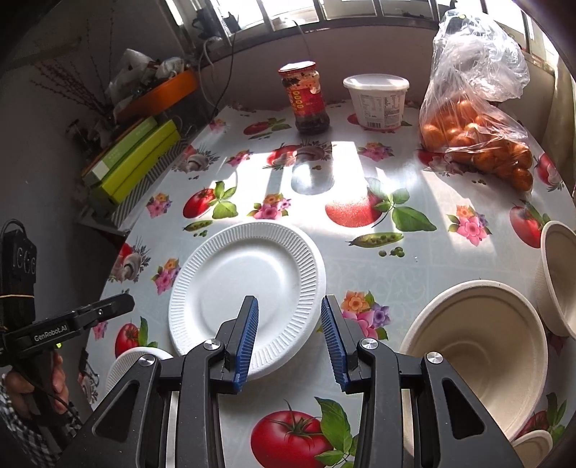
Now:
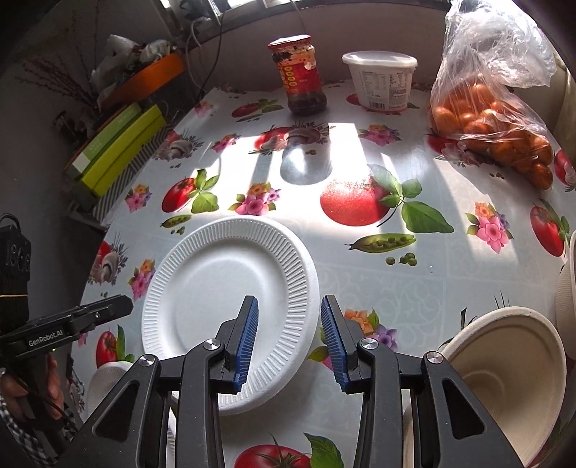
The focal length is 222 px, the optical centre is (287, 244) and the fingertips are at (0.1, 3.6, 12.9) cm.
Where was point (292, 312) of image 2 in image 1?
[303, 295]
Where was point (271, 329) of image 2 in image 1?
[285, 309]
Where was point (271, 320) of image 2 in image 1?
[286, 302]
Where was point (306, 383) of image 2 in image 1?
[315, 353]
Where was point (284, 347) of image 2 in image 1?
[296, 323]
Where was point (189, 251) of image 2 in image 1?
[213, 249]
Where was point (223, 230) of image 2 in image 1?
[243, 232]
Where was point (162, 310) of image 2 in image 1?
[188, 300]
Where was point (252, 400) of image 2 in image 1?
[265, 368]
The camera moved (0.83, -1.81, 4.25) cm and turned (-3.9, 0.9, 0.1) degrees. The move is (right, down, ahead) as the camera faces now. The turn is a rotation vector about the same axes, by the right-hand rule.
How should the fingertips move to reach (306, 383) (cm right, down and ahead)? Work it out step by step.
Same point in image 1: (315, 353)
Lens distortion: too large to triangulate
Estimated depth ~ 13.2 cm
Right of the camera ~ 1.3 cm
Down from the camera ~ 9.6 cm
From the fingertips = (right, down, depth) - fingertips = (1.3, 9.6, 13.2) - (0.1, 3.6, 12.9) = (1.2, 6.0, 0.3) cm
Between the fingers? no
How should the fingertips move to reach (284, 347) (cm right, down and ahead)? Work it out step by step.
Same point in image 1: (296, 323)
Lens distortion: too large to triangulate
Estimated depth ~ 13.1 cm
Right of the camera ~ -0.2 cm
Down from the camera ~ 6.6 cm
From the fingertips = (right, down, depth) - fingertips = (-0.2, 6.6, 13.1) - (0.1, 3.6, 12.9) = (-0.3, 3.0, 0.2) cm
Between the fingers? no
